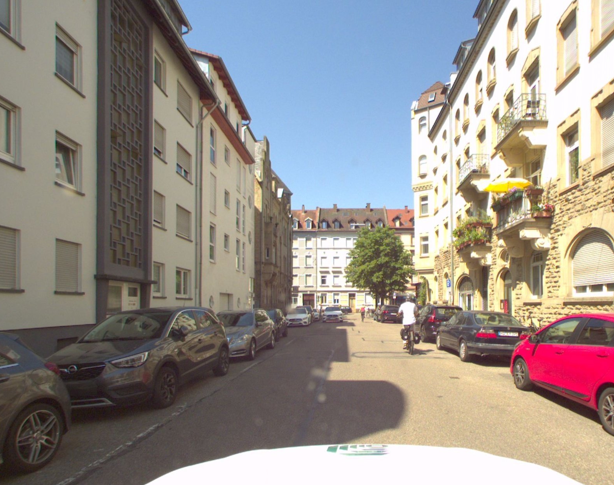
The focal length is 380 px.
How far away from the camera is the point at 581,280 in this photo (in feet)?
36.6

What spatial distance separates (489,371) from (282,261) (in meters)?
38.3

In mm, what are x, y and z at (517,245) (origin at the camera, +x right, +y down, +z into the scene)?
(8798, 95, 14925)

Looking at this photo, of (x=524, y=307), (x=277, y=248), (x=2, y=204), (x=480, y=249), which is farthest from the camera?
(x=277, y=248)

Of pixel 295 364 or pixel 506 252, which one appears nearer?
pixel 295 364

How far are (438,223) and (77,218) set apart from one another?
81.6ft

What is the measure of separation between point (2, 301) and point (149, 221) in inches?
256

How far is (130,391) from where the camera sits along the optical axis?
5364 millimetres

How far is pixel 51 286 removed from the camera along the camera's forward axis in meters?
10.4

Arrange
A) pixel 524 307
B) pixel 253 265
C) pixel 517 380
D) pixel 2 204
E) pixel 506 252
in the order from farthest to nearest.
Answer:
1. pixel 253 265
2. pixel 506 252
3. pixel 524 307
4. pixel 2 204
5. pixel 517 380

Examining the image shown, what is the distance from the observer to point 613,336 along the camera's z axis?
4.21m

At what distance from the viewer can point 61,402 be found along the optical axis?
13.7 feet

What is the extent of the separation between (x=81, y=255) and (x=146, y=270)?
311 cm

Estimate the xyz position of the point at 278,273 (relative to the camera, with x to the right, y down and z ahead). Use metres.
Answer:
(-2.63, 3.22, 38.28)

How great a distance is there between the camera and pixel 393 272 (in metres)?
42.0

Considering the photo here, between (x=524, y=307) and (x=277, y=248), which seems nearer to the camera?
(x=524, y=307)

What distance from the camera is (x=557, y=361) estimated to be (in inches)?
203

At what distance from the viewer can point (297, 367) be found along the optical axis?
8822 millimetres

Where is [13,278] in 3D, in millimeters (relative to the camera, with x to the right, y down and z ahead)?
(-6579, 884, 9457)

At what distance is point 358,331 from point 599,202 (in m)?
13.6

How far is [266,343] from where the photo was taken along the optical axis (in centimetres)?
1416

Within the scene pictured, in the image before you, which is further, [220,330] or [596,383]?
[220,330]

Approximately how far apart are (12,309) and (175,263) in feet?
27.5
